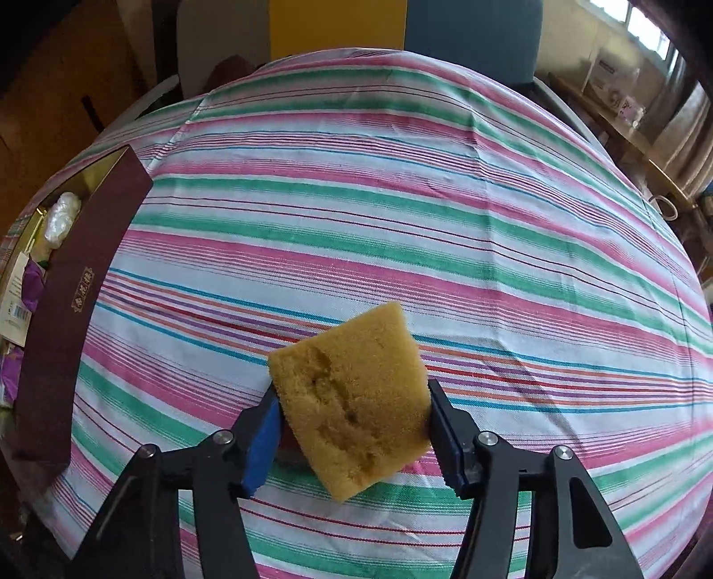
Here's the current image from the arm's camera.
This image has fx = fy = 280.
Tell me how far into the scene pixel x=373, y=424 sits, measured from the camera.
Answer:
0.099 metres
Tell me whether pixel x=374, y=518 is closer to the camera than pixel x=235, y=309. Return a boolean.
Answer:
true
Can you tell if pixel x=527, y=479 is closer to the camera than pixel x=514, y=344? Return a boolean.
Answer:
true
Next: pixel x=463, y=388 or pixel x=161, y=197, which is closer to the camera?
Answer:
pixel x=463, y=388
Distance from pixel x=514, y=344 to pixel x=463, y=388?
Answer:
0.044 metres
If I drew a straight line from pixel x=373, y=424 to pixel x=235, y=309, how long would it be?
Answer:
0.101 metres
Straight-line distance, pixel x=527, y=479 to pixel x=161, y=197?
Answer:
0.306 metres
